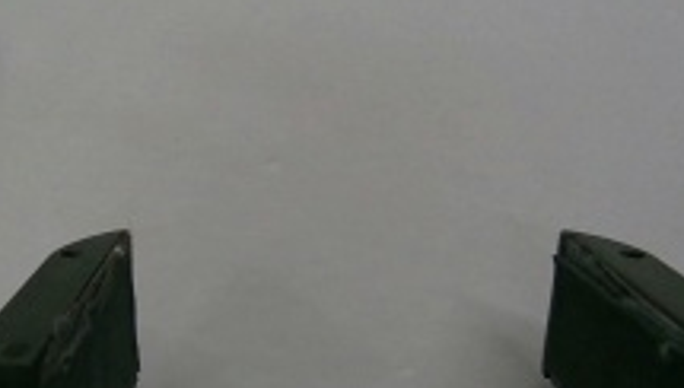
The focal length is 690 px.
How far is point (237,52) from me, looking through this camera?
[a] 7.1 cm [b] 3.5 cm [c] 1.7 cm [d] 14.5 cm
[d] 14.5 cm
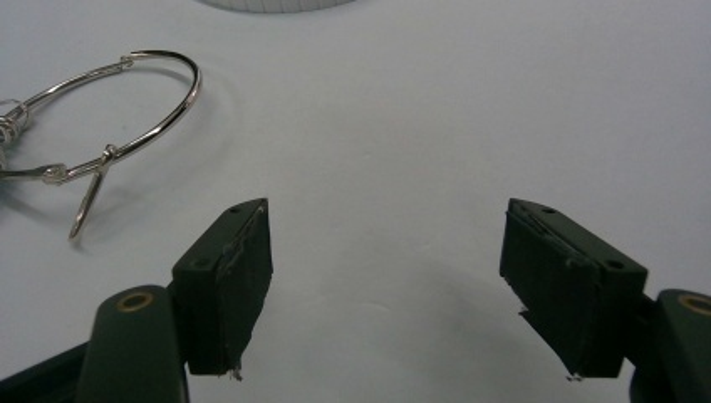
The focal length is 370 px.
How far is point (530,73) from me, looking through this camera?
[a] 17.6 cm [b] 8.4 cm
[a] 17.6 cm
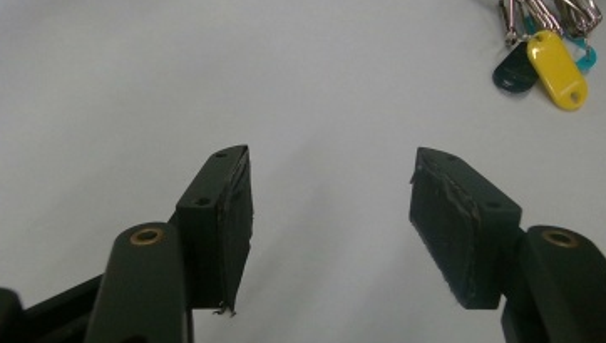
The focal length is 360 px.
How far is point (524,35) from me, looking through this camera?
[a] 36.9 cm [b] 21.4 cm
[b] 21.4 cm
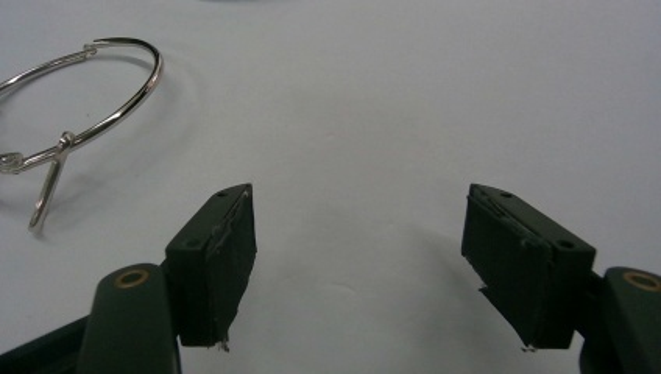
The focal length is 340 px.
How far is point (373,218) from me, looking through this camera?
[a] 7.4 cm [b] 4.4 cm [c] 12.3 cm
[c] 12.3 cm
